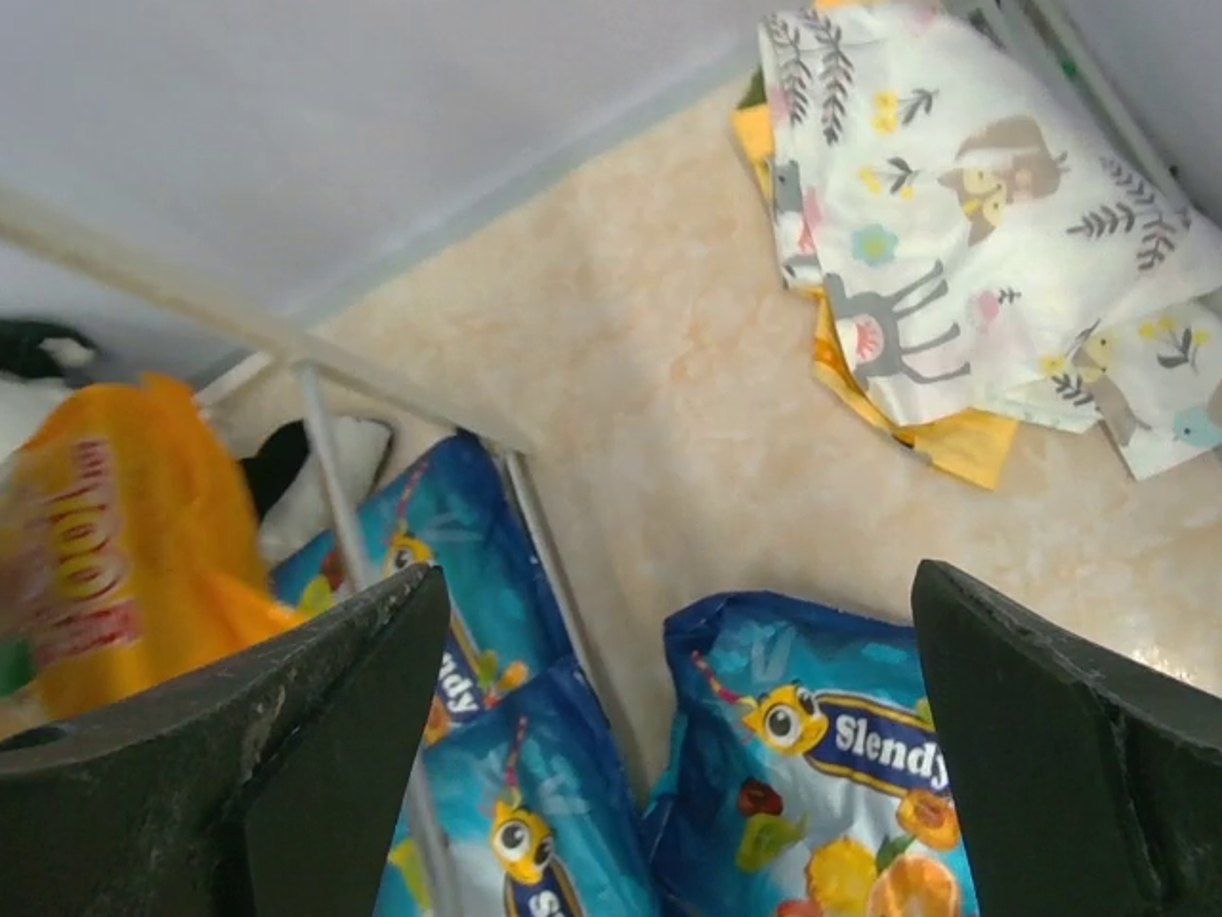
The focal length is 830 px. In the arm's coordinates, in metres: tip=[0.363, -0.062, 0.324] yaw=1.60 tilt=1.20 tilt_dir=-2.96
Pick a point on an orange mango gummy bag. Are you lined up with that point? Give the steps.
Orange mango gummy bag: pixel (79, 583)
Going straight down, the gripper lands at: (896, 663)
Error right in the picture ≈ -0.238 m
Error up in the picture ≈ 0.017 m
Picture right, in the arm's axes = (cos(yaw), sin(yaw)) = (cos(1.60), sin(1.60)) = (-0.029, 1.000)
Picture up, in the arm's axes = (-sin(yaw), cos(yaw)) = (-1.000, -0.029)
Move = error right · picture right + error up · picture up = -0.238 · (-0.029, 1.000) + 0.017 · (-1.000, -0.029) = (-0.010, -0.238) m
Target = tip + move = (0.363, -0.062) + (-0.010, -0.238) = (0.353, -0.300) m
Length of the move = √((-0.010)² + (-0.238)²) = 0.238 m
Lined up (within 0.02 m)? 0.238 ≥ 0.02, so no
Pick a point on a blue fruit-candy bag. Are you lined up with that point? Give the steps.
Blue fruit-candy bag: pixel (524, 772)
Going straight down, the gripper lands at: (896, 663)
Error right in the picture ≈ -0.187 m
Error up in the picture ≈ -0.052 m
Picture right, in the arm's axes = (cos(yaw), sin(yaw)) = (cos(1.60), sin(1.60)) = (-0.029, 1.000)
Picture up, in the arm's axes = (-sin(yaw), cos(yaw)) = (-1.000, -0.029)
Move = error right · picture right + error up · picture up = -0.187 · (-0.029, 1.000) + (-0.052) · (-1.000, -0.029) = (0.057, -0.185) m
Target = tip + move = (0.363, -0.062) + (0.057, -0.185) = (0.420, -0.247) m
Length of the move = √(0.057² + (-0.185)²) = 0.194 m
Lined up (within 0.02 m)? 0.194 ≥ 0.02, so no
